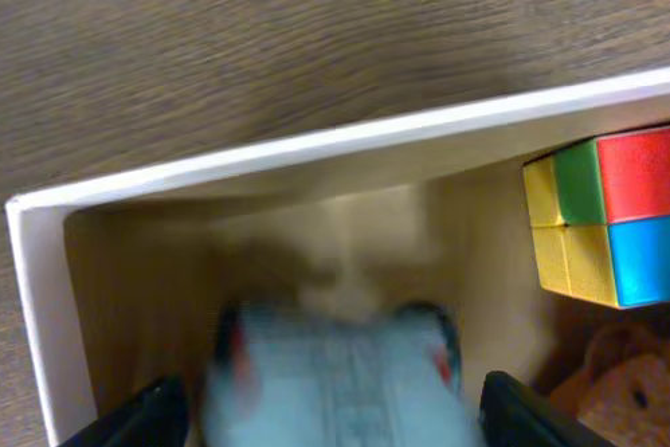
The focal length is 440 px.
Find the left/right offset of the brown plush toy relative to the tips of the gripper. Use m. 0.077 m right
What is the fingertip distance to the multicoloured cube? Use m. 0.102 m
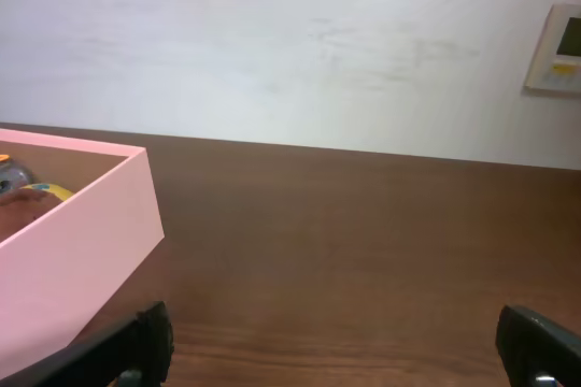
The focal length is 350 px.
Find the left/right offset of the brown plush toy relative to the tips of the gripper. Use m. 0.225 m left
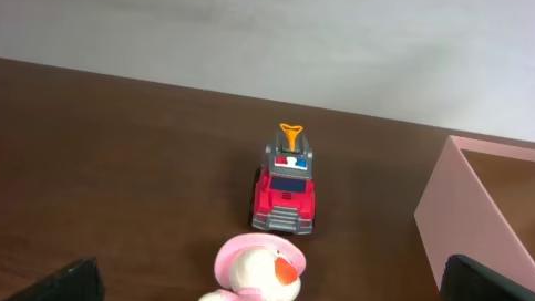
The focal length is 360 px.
Find the left/right offset of the pink-hatted duck toy relative to the tips of the gripper. Use m. 0.009 m left
